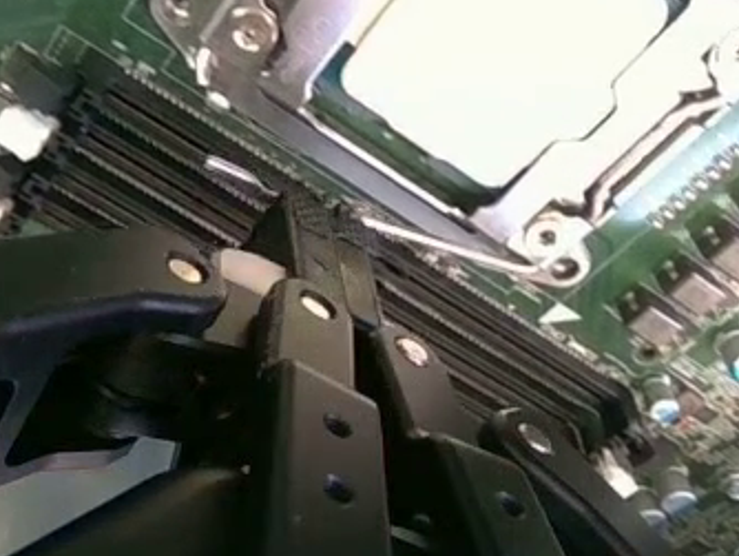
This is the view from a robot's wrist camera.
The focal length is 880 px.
farther from camera: the point at column 153, row 399 than the point at column 406, row 304?
(1) Yes (2) No

2

quick q: the point at column 731, row 508 farther from cam than the point at column 594, row 342?
(1) No (2) Yes

2

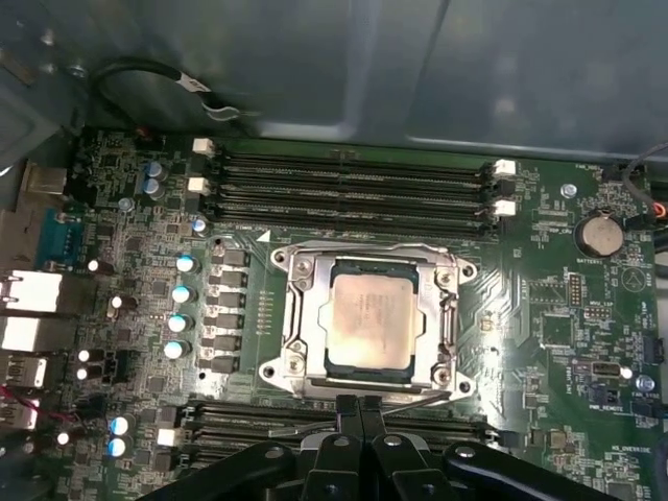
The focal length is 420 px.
farther from camera: the point at column 564, row 224 than the point at column 472, row 457?
(1) No (2) Yes

2

